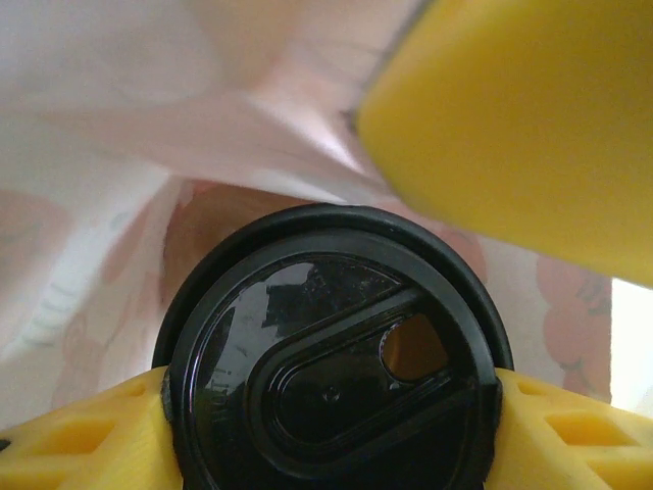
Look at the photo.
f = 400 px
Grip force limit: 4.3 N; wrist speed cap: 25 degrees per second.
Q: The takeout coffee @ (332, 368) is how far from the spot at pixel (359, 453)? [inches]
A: 0.7 inches
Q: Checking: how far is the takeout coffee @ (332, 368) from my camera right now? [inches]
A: 3.4 inches
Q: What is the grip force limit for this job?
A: 4.3 N
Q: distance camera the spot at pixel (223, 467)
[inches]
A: 3.2 inches
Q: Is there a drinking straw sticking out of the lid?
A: No, there is no straw in the lid.
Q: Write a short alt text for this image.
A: A cup with a shiny black lid sits between two yellow gripper fingers, with a pale, pink-patterned material behind it.
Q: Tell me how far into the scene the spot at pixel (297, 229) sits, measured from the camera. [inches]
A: 3.8 inches
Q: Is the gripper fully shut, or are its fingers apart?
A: Apart, around the lid
